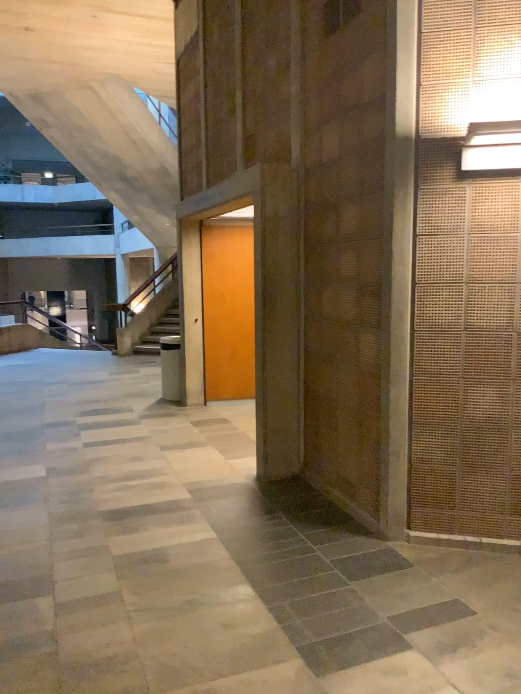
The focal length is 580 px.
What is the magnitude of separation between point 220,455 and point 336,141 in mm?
2656

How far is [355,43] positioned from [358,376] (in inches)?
75.7

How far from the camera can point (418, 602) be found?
2.65 metres

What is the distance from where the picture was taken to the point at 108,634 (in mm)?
2432

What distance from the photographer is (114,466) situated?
14.7 feet

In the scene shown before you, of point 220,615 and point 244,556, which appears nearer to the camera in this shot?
point 220,615

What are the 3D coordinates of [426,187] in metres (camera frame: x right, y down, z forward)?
(0.87, -0.80, 3.03)

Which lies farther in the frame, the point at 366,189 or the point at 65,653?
the point at 366,189

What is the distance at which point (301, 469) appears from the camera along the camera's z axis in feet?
13.9

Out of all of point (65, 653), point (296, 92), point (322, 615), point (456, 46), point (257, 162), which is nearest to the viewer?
point (65, 653)

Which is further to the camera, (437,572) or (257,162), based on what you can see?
(257,162)

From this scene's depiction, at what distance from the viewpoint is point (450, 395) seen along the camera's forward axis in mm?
3119

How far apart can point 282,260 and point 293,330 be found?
1.67 feet

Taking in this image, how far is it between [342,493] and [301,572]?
872 mm

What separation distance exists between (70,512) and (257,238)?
2.21 m

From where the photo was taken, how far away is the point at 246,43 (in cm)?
483

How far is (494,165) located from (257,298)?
5.96 ft

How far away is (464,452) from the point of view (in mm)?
3139

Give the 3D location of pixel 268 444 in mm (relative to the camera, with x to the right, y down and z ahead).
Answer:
(67, 768, 4203)

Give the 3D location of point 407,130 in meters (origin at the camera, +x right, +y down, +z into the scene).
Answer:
(0.76, -1.08, 2.98)

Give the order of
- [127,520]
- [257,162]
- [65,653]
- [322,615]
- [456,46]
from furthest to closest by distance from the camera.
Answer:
[257,162]
[127,520]
[456,46]
[322,615]
[65,653]

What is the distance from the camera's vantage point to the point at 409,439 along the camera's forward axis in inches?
126

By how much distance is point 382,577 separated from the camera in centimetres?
287
